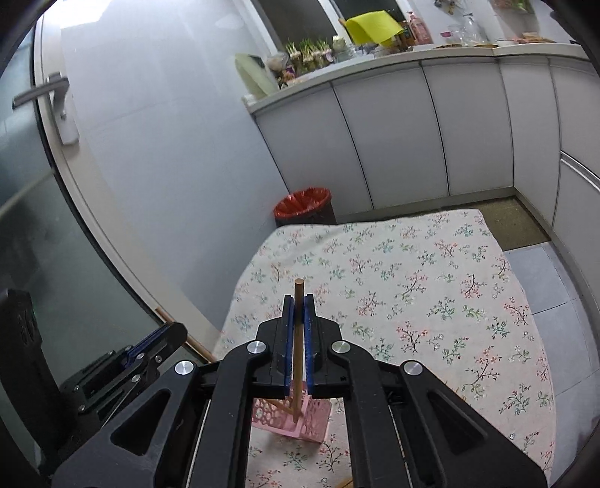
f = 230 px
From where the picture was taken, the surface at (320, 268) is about 54.5 centimetres away.
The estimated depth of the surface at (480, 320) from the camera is 27.3 centimetres.
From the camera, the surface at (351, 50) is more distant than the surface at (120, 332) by 78.5 centimetres.
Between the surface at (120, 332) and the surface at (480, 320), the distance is 60.7 centimetres.
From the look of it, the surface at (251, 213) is 88.7 centimetres from the camera.
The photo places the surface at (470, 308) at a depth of 30.0 centimetres.
